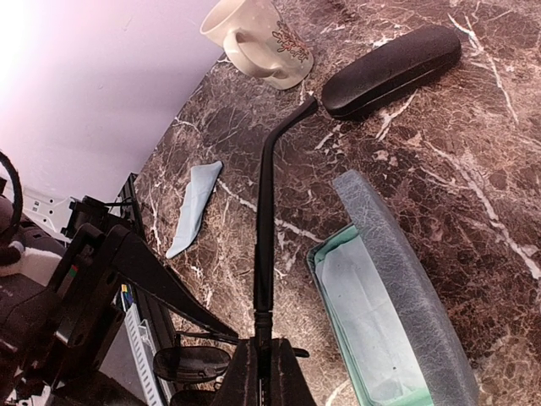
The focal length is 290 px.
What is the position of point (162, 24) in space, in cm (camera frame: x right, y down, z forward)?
(-21.7, -38.8, 52.4)

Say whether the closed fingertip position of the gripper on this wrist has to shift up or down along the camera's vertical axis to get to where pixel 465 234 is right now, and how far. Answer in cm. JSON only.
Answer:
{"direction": "up", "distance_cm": 2.9}

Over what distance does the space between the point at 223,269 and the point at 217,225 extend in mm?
64

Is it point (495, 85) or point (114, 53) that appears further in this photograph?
point (114, 53)

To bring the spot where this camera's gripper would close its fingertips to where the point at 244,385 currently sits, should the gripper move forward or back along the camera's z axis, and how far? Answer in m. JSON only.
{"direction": "back", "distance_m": 0.027}

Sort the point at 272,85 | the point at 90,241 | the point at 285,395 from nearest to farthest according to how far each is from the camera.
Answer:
the point at 285,395, the point at 90,241, the point at 272,85

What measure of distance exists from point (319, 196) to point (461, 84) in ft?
0.601

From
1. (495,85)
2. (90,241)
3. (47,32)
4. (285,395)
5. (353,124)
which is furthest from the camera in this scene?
(47,32)

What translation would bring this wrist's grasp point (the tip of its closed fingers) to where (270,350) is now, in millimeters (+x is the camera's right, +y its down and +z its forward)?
(2, -6, -11)

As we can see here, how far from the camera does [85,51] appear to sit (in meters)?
0.488

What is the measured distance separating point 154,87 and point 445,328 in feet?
2.251

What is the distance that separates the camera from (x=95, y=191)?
0.720 meters

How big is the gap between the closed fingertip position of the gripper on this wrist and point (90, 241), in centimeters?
10.3

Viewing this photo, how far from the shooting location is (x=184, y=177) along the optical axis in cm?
48.6

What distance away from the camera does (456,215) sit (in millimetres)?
190

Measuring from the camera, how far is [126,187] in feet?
2.267

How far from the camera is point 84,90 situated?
0.541 metres

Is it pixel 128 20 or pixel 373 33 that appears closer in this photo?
pixel 373 33

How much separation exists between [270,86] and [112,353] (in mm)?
556

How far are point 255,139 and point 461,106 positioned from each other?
0.261 metres

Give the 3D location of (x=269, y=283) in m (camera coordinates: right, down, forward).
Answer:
(0.002, 0.025, 0.089)

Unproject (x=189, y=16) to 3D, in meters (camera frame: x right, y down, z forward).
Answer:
(-0.160, -0.411, 0.534)

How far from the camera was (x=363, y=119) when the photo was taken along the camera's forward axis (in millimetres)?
280

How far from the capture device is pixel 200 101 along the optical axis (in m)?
0.564

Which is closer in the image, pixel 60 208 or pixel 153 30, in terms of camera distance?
pixel 60 208

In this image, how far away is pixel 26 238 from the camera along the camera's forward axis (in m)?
0.135

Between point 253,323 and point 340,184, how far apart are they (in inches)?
7.25
